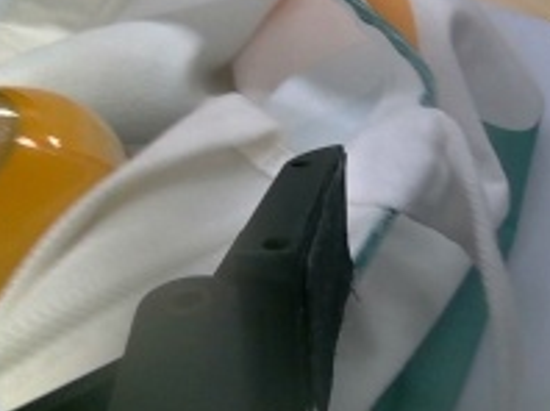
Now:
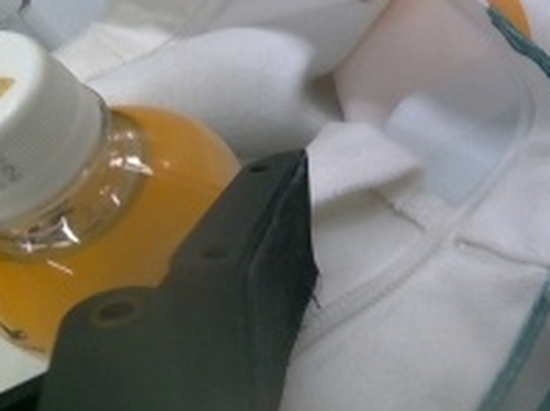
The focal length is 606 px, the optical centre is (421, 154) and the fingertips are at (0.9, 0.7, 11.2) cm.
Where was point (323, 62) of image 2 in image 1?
[217, 52]
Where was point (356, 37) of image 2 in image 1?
[250, 29]
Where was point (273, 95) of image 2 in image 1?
[162, 82]
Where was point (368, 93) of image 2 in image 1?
[258, 78]
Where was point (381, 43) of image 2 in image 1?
[275, 34]
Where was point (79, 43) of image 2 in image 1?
out of view
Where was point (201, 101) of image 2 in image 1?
[91, 89]
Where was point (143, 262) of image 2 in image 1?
[14, 227]
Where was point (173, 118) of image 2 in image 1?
[46, 95]
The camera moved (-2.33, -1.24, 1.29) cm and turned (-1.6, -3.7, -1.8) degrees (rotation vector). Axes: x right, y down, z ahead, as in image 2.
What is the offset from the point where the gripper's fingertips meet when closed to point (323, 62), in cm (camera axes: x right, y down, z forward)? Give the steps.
Match in image 1: (217, 52)
Lens distortion: small
Corrected for the turn = (217, 52) rotated by (1.6, 3.7, 1.8) degrees = (262, 31)
Parallax in x = 262 - 323 = -61 px
Pixels from centre = 262 - 421 = -159 px
Depth = (focal length * move right - pixels from centre * move ahead) / parallax = (606 * (-2.33) - (-159) * 1.29) / (-61) = (-1411.98 - (-205.11)) / (-61) = -1206.87 / (-61) = 19.8 cm
Right of the camera = (x - centre x) * depth / focal length = (323 - 421) * 19.8 / 606 = -3.2 cm
Down from the camera = (y - centre y) * depth / focal length = (62 - 154) * 19.8 / 606 = -3.0 cm
From the fingertips = (right, down, depth) - fingertips = (-3.2, -3.0, 19.8) - (0.9, 0.7, 11.2) = (-4.1, -3.7, 8.6) cm
Is that point where the fingertips would close? no
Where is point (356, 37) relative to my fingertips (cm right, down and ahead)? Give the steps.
Match in image 1: (250, 29)
Lens distortion: small
Corrected for the turn = (250, 29) rotated by (1.6, 3.7, 1.8) degrees = (295, 9)
Parallax in x = 295 - 356 = -61 px
Pixels from centre = 295 - 421 = -126 px
Depth = (focal length * move right - pixels from centre * move ahead) / parallax = (606 * (-2.33) - (-126) * 1.29) / (-61) = (-1411.98 - (-162.54)) / (-61) = -1249.44 / (-61) = 20.5 cm
Right of the camera = (x - centre x) * depth / focal length = (356 - 421) * 20.5 / 606 = -2.2 cm
Down from the camera = (y - centre y) * depth / focal length = (37 - 154) * 20.5 / 606 = -4.0 cm
From the fingertips = (right, down, depth) - fingertips = (-2.2, -4.0, 20.5) - (0.9, 0.7, 11.2) = (-3.1, -4.7, 9.3) cm
Is that point where the fingertips would close? no
